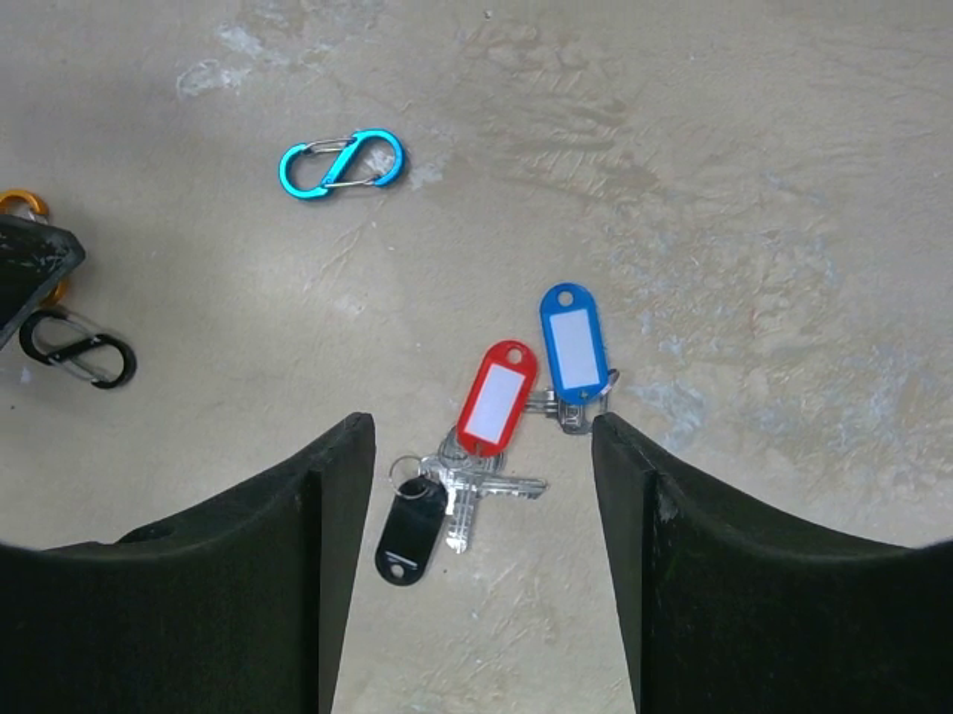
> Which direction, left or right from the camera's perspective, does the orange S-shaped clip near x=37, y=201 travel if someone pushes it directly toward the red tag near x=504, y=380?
right
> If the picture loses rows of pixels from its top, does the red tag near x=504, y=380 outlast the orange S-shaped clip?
yes
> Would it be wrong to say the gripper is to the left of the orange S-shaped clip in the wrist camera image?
yes
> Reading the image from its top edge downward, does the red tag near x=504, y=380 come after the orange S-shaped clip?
yes
